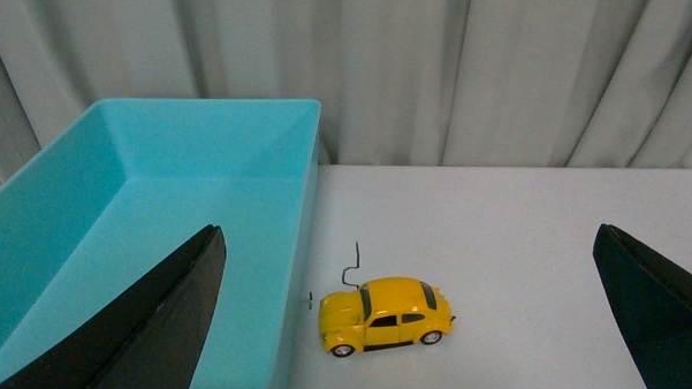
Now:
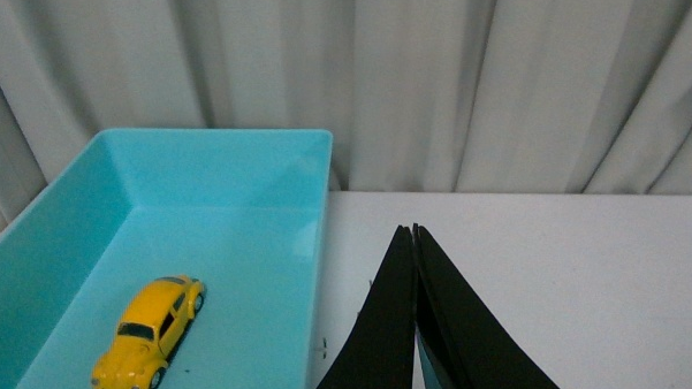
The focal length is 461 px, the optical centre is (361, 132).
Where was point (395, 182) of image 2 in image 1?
[383, 156]
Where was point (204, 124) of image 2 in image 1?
[198, 96]
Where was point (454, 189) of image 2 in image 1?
[440, 162]
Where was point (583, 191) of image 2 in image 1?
[566, 165]
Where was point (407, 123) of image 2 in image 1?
[393, 95]
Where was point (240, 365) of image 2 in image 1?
[228, 317]
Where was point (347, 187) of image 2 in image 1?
[336, 160]
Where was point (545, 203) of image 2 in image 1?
[528, 176]
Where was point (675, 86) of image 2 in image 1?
[649, 57]
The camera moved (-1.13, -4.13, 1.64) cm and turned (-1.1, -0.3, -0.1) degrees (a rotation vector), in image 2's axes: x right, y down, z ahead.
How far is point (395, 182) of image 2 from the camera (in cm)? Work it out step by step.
Same point in image 1: (383, 156)
Lens distortion: small
Corrected for the turn = (383, 156) rotated by (1.1, 0.3, 0.1) degrees = (385, 147)
Disparity in y = 147 - 182 = -35 px
Pixels from centre = 147 - 132 = 15 px
Depth = (focal length * move down - pixels from centre * move ahead) / disparity = (461 * (-4.13) - 15 * 1.64) / (-35) = (-1903.93 - 24.6) / (-35) = -1928.53 / (-35) = 55.1 cm
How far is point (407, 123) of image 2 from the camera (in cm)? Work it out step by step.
Same point in image 1: (393, 95)
Lens distortion: small
Corrected for the turn = (393, 95) rotated by (1.1, 0.3, 0.1) degrees = (396, 86)
Disparity in y = 86 - 123 = -37 px
Pixels from centre = 86 - 132 = -46 px
Depth = (focal length * move down - pixels from centre * move ahead) / disparity = (461 * (-4.13) - (-46) * 1.64) / (-37) = (-1903.93 - (-75.44)) / (-37) = -1828.49 / (-37) = 49.4 cm
